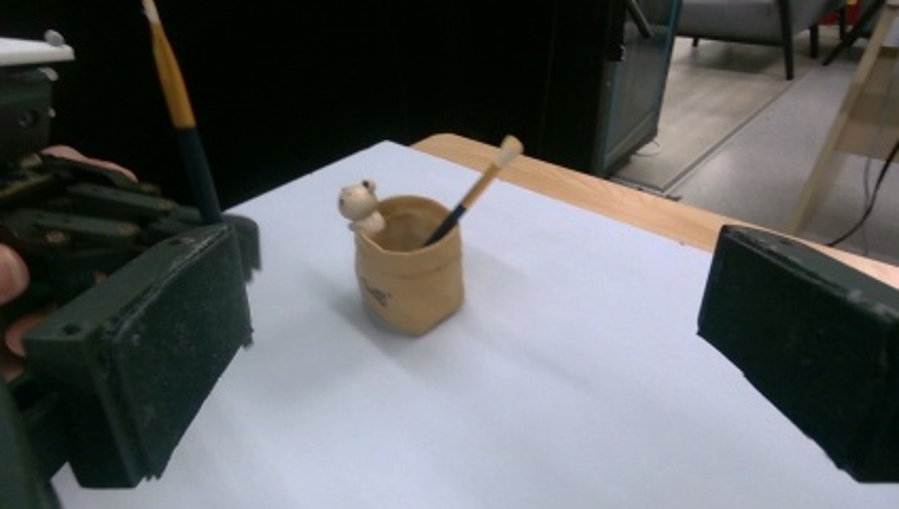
- What's the grasp width for the tan bear pot?
- 73 mm
- How far apart, point to point, are the tan bear pot at [408, 272] and the brush at [509, 149]?
- 100 mm
- Estimate how far from the lens the brush at [509, 149] is.
- 280 mm
